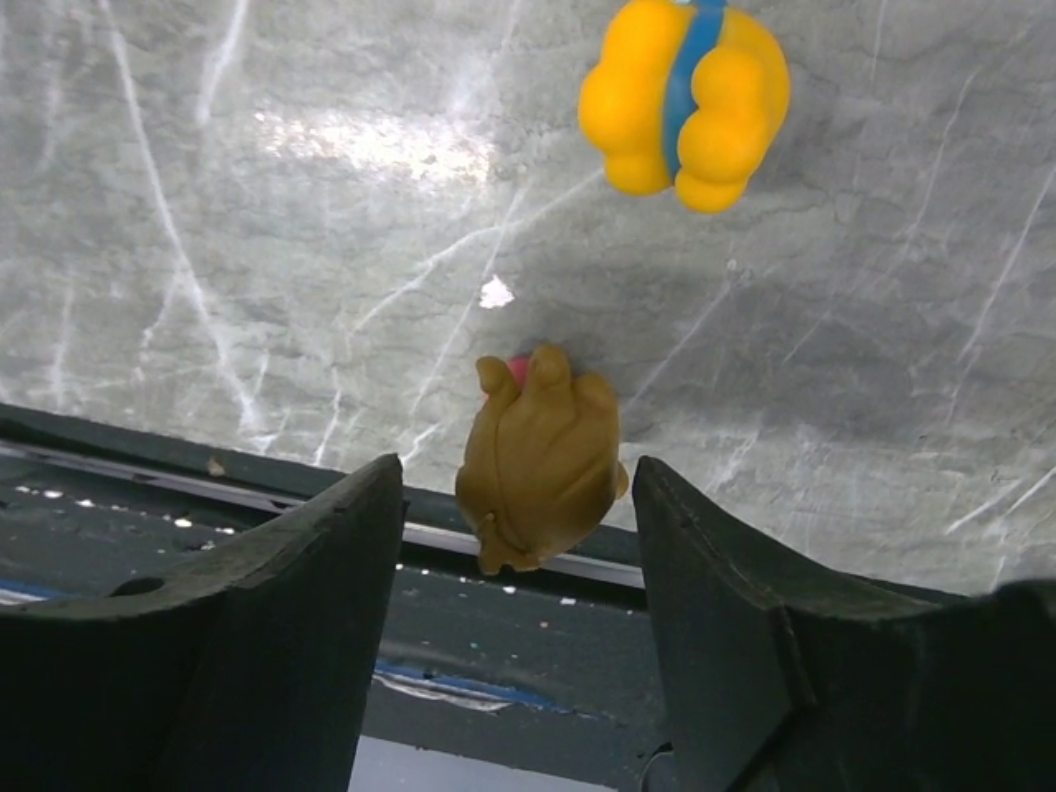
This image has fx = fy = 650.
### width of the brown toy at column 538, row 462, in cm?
4 centimetres

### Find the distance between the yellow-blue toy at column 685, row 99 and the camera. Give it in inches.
4 inches

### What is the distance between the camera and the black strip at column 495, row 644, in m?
0.24 metres

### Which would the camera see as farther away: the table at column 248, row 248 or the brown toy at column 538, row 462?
the table

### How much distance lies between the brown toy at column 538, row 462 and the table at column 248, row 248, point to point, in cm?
10 centimetres

